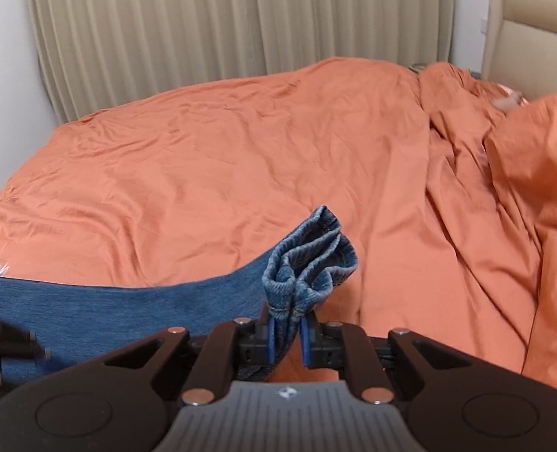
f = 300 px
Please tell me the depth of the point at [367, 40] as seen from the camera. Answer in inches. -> 55.3
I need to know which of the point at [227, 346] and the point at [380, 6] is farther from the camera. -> point at [380, 6]
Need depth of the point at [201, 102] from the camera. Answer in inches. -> 36.7
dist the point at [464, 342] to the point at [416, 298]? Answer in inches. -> 2.7
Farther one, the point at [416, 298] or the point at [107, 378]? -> point at [416, 298]
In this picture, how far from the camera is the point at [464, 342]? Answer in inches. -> 9.4
